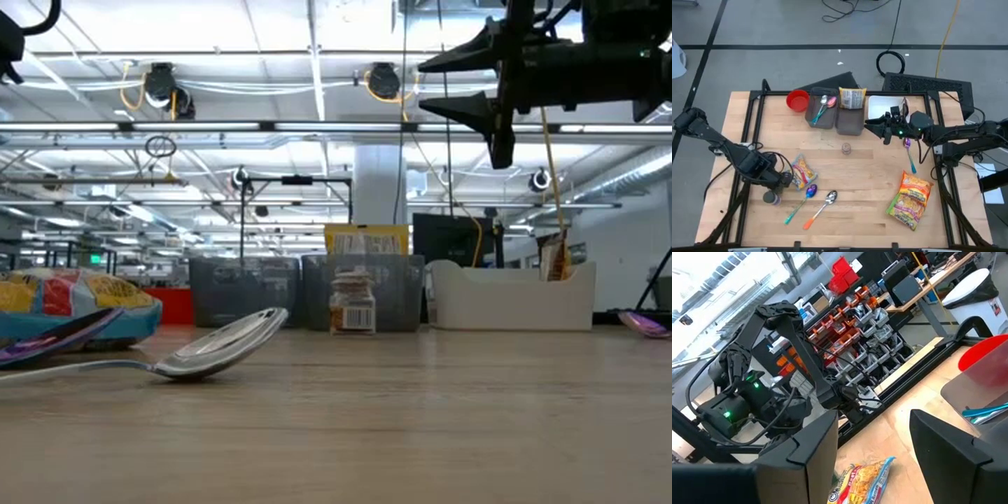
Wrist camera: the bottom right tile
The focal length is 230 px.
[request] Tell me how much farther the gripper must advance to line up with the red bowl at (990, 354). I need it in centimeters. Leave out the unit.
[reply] 28.5
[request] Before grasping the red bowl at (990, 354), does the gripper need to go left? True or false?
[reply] false
